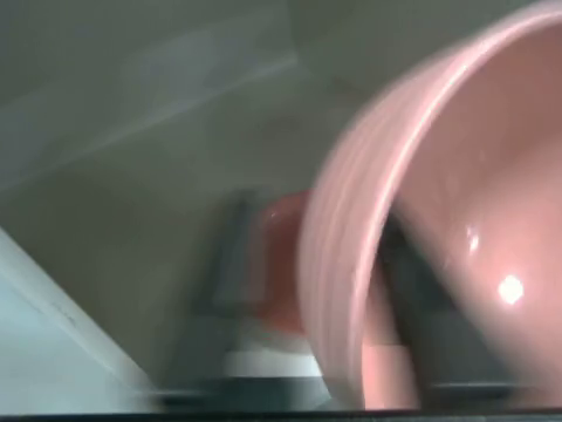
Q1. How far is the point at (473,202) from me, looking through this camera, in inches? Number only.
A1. 6.2

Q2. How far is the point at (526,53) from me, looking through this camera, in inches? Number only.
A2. 4.6

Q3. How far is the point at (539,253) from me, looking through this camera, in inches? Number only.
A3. 6.1

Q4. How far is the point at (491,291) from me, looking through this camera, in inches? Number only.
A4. 6.3

